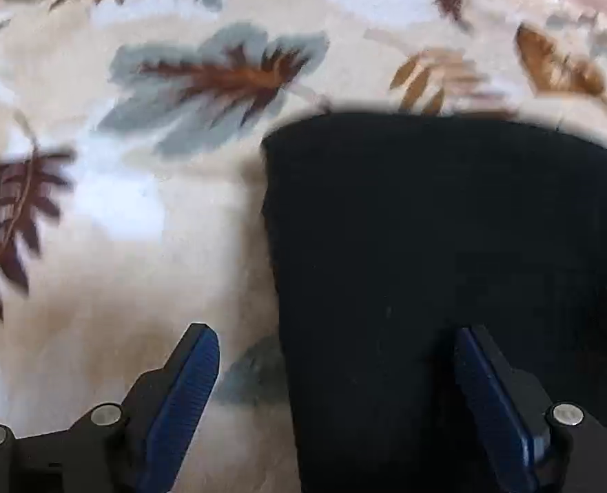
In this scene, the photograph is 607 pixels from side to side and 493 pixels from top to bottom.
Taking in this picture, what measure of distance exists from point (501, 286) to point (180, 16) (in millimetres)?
291

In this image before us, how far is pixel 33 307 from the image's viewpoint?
154 mm

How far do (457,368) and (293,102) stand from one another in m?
0.185

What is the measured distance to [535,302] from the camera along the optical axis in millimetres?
135

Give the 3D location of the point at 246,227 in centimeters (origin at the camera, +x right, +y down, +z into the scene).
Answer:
(-2.6, -0.8, 19.0)

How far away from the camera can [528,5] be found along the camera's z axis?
400 mm

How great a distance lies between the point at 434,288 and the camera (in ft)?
0.444

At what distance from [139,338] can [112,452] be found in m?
0.090

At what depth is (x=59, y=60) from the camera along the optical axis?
0.782 ft

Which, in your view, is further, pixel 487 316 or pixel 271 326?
pixel 271 326

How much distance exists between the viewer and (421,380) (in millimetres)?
121

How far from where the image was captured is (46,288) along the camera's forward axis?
0.159 m

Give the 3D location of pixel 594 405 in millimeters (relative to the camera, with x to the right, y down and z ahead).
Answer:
(103, 60, 120)

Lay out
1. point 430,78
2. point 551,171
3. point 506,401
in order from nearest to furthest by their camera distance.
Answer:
1. point 506,401
2. point 551,171
3. point 430,78

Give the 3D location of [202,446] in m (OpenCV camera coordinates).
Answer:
(-0.037, 0.071, 0.137)

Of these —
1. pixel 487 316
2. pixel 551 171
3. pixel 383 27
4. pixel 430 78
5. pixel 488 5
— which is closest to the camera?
pixel 487 316

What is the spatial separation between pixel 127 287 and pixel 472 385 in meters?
0.136

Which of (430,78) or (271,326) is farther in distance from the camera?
(430,78)

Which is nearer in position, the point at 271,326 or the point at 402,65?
the point at 271,326

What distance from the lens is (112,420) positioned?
0.076 meters

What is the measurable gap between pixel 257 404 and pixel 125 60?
230 mm

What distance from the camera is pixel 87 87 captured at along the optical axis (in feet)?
0.752

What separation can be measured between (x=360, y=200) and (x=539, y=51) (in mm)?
322
